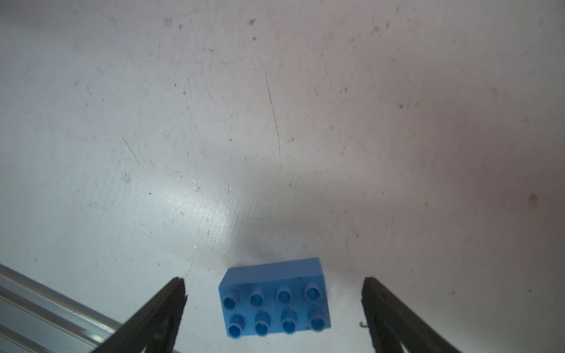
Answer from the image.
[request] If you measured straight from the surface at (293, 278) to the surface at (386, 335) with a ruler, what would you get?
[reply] 4.8 centimeters
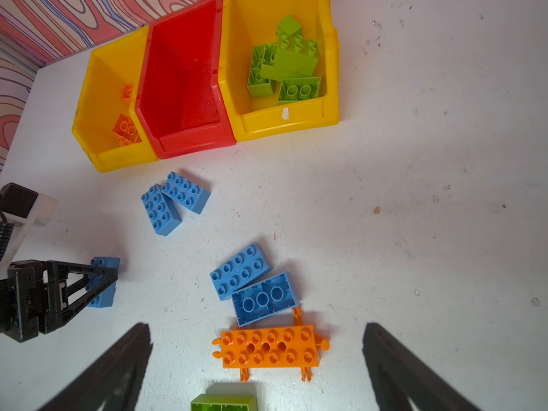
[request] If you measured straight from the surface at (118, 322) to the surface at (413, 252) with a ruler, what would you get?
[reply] 36.5 centimeters
